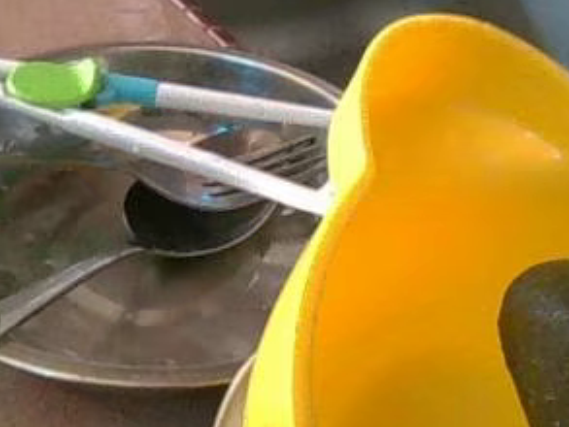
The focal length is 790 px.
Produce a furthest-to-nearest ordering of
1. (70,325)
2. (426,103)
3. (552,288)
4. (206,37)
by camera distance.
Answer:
(206,37)
(70,325)
(426,103)
(552,288)

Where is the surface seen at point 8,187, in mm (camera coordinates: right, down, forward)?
(-82, -8, 226)

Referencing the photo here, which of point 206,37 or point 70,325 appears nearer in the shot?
point 70,325

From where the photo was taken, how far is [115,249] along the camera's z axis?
0.750 ft

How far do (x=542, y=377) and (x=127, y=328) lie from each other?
124mm

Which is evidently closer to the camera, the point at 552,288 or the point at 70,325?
the point at 552,288

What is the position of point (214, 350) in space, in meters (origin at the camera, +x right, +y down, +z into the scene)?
(-0.017, 0.034, 0.192)

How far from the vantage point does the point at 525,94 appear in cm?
15.0

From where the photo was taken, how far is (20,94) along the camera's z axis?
21.7cm

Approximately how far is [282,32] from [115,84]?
0.414 m

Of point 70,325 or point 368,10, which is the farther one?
point 368,10

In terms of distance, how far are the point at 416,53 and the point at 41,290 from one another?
0.349 ft

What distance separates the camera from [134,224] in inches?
9.07

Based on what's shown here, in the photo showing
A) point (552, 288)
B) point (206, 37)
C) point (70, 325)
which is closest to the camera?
point (552, 288)

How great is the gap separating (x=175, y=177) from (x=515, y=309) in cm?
13.6

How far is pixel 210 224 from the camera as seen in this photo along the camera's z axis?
0.233m

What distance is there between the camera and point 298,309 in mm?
102

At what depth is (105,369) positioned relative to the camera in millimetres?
167

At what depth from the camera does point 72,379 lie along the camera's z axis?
0.163 meters

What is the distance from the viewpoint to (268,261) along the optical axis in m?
0.222

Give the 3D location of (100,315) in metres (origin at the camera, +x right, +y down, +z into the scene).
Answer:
(-0.048, 0.026, 0.200)

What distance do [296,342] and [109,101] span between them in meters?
0.145

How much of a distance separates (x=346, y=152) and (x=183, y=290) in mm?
103
